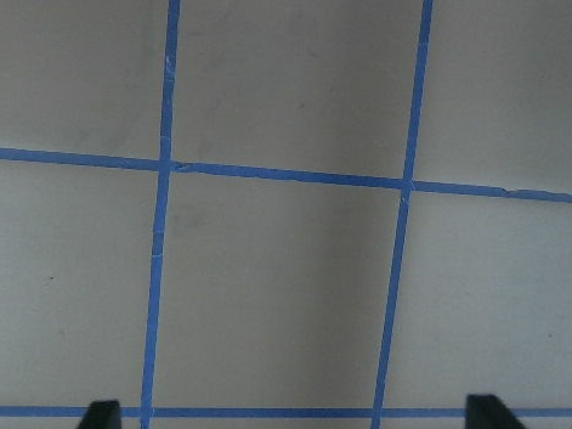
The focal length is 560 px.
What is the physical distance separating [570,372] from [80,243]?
53.0 cm

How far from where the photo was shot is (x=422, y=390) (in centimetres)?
59.8

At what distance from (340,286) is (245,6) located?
27.8 cm

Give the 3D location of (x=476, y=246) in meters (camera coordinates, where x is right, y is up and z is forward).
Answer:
(0.192, -0.032, 0.587)

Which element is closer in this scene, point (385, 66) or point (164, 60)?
point (164, 60)

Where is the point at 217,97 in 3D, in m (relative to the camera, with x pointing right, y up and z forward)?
(-0.062, 0.106, 0.508)

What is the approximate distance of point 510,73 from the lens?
0.568 metres

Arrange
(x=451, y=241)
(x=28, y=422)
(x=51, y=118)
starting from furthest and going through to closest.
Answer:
(x=451, y=241) → (x=28, y=422) → (x=51, y=118)

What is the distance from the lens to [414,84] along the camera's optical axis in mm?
548

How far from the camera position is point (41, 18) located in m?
0.464

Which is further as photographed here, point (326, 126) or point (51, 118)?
point (326, 126)

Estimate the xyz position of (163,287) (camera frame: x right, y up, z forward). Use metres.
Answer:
(-0.114, -0.068, 0.521)

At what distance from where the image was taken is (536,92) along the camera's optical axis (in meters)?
0.577

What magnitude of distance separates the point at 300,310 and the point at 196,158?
7.05 inches

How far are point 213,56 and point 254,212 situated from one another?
147 millimetres

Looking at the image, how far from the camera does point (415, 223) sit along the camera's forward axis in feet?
1.866

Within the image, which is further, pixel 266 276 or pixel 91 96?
pixel 266 276

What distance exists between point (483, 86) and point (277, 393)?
0.362m

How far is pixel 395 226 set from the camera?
0.565 m

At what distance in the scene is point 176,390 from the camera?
53.9 centimetres

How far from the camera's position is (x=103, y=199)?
498 millimetres

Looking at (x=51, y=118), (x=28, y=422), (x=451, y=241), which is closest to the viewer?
(x=51, y=118)

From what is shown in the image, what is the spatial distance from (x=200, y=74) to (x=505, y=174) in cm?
31.9
